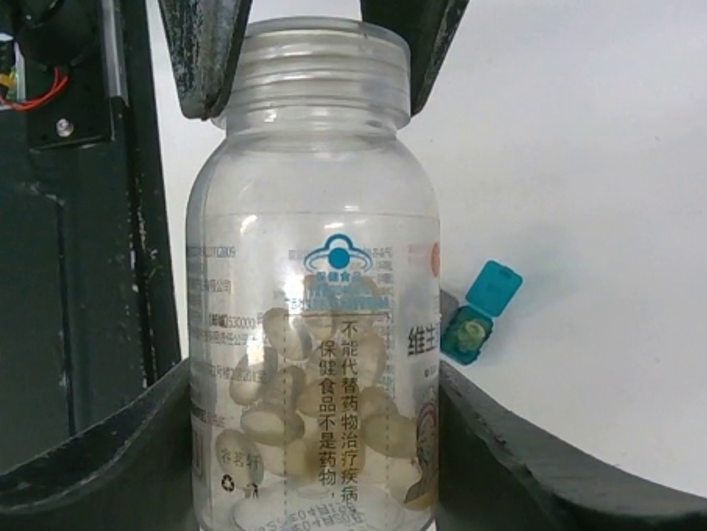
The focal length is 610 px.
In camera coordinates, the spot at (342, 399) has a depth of 0.11 m.
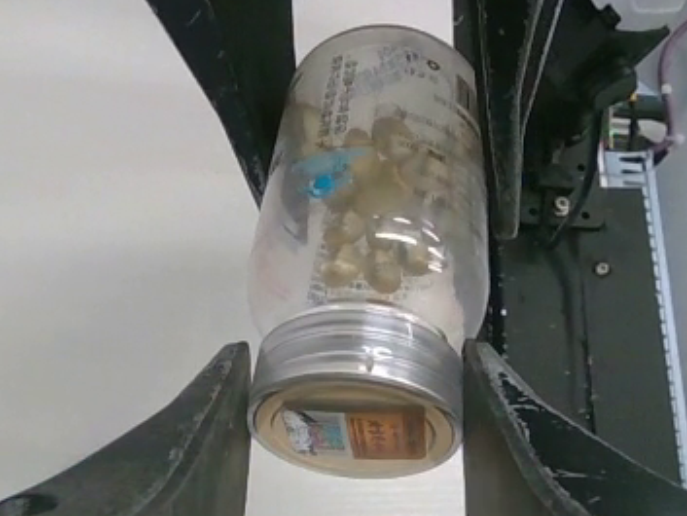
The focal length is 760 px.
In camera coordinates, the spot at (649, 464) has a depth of 0.50 m.
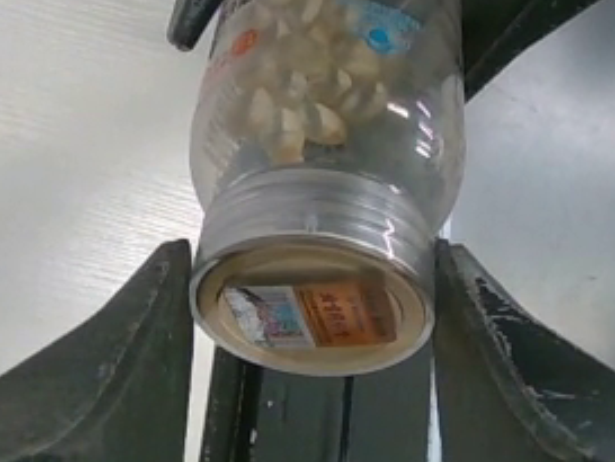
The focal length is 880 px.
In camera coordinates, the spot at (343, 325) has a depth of 0.14 m.
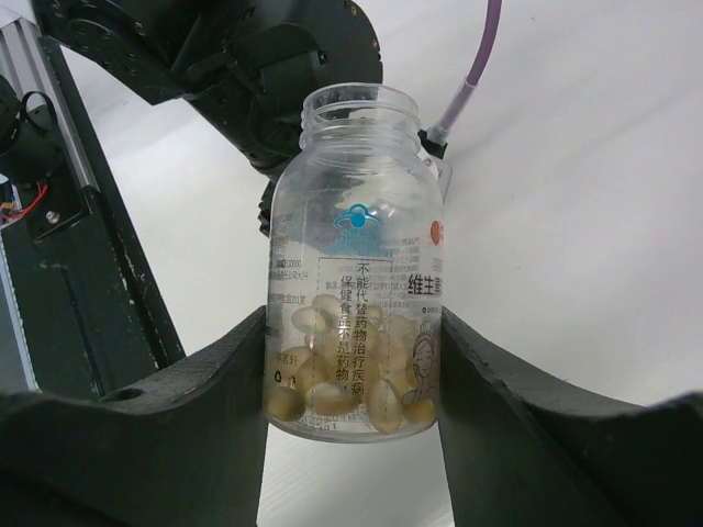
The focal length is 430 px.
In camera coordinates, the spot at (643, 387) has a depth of 0.35 m.
